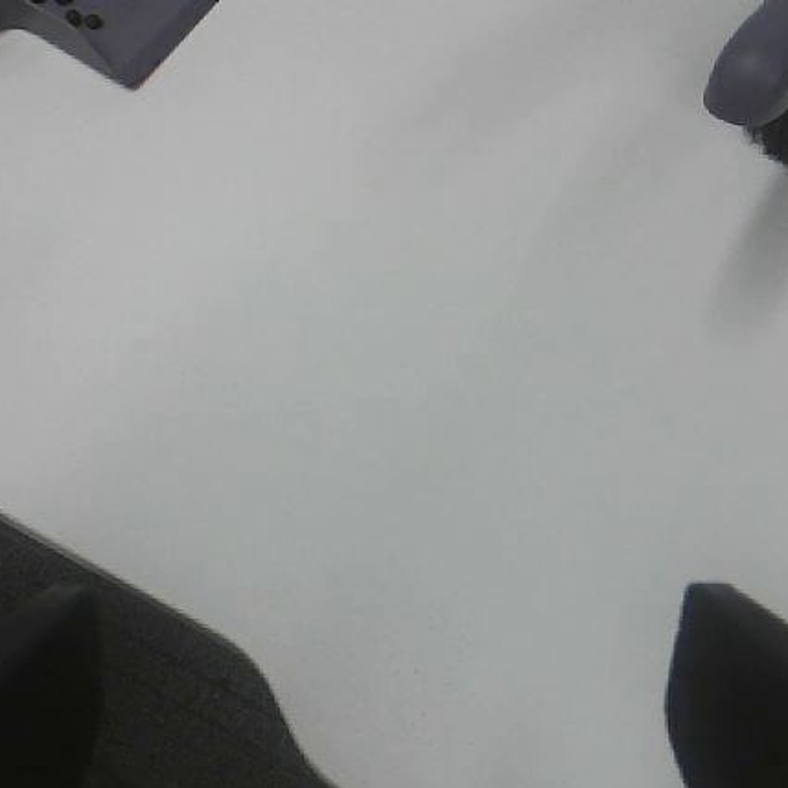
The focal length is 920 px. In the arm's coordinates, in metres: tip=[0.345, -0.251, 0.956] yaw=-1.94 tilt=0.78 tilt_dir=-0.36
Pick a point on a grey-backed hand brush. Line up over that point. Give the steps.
Grey-backed hand brush: pixel (787, 74)
Where the gripper would land: (374, 756)
Offset right in the image ~ 0.135 m
Offset up in the image ~ 0.203 m
Image right, in the arm's axes = (cos(yaw), sin(yaw)) = (cos(-1.94), sin(-1.94)) = (-0.361, -0.933)
Image up, in the arm's axes = (-sin(yaw), cos(yaw)) = (0.933, -0.361)
Move = offset right * image right + offset up * image up = 0.135 * (-0.361, -0.933) + 0.203 * (0.933, -0.361) = (0.141, -0.199) m
New position = tip + move = (0.345, -0.251) + (0.141, -0.199) = (0.486, -0.450) m
Length of the move = sqrt(0.141**2 + (-0.199)**2) = 0.244 m
Already lined up (within 0.02 m)? 0.244 >= 0.02, so no
